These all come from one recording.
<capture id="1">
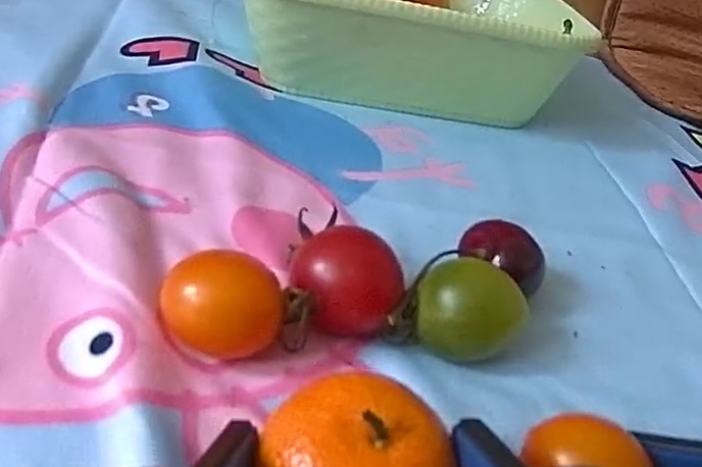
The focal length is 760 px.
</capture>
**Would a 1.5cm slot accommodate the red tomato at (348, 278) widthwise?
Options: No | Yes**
No

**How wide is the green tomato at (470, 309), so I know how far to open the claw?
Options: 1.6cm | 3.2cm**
3.2cm

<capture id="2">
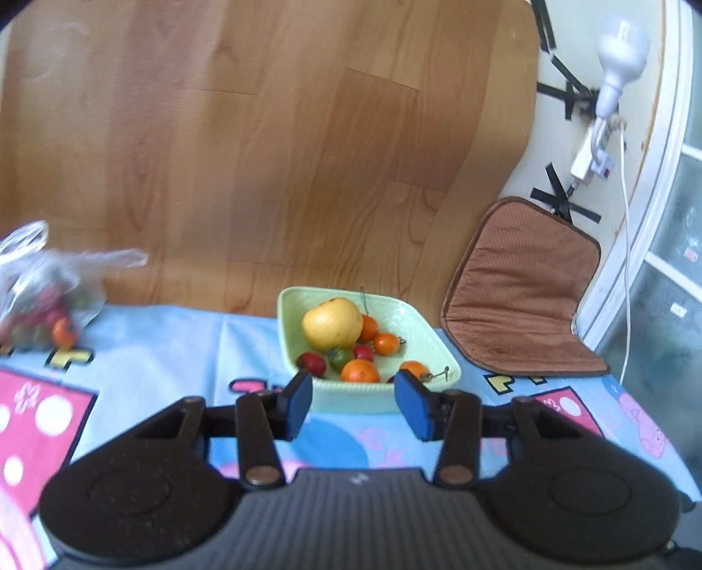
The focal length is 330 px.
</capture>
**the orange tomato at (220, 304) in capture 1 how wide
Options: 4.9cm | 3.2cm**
3.2cm

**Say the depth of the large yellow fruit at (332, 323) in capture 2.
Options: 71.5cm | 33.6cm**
33.6cm

